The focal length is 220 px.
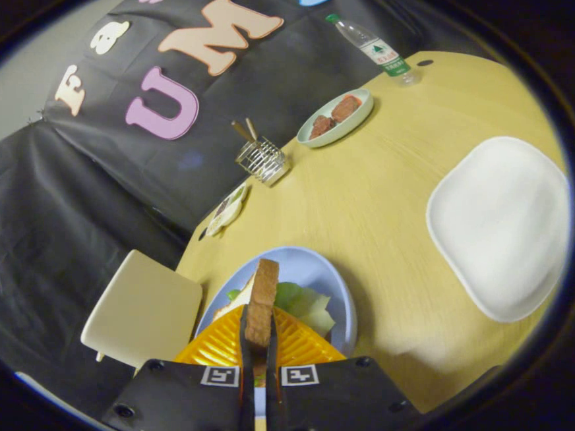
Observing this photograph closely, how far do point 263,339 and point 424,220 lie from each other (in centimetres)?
16.5

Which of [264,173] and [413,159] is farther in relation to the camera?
[264,173]

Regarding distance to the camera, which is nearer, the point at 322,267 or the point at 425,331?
the point at 425,331

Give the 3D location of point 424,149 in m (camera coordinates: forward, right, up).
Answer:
(0.212, 0.169, 0.091)

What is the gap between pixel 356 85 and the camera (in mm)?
594

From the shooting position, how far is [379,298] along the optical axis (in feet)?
0.488

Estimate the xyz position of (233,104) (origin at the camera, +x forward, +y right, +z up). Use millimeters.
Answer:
(660, -179, 458)

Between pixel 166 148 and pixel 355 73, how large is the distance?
2.638 feet

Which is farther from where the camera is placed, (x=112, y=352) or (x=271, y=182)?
(x=271, y=182)

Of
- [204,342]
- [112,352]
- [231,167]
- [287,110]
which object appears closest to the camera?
[204,342]

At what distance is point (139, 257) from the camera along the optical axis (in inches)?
10.85

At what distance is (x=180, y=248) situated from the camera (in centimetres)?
86.1

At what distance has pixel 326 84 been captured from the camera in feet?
1.979

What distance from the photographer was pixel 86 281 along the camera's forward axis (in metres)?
0.469

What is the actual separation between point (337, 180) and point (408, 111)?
0.198 metres

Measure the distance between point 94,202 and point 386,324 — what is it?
3.369 ft

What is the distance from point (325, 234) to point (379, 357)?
0.171 metres

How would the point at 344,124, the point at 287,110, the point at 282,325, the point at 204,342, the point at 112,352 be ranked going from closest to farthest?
the point at 204,342, the point at 282,325, the point at 112,352, the point at 344,124, the point at 287,110

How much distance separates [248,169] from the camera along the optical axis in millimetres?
475

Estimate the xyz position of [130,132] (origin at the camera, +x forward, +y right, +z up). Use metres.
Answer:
(0.692, -0.665, 0.431)

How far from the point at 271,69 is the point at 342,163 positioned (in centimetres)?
53.6

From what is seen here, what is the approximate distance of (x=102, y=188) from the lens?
0.699 m

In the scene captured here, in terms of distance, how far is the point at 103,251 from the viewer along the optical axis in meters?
0.582
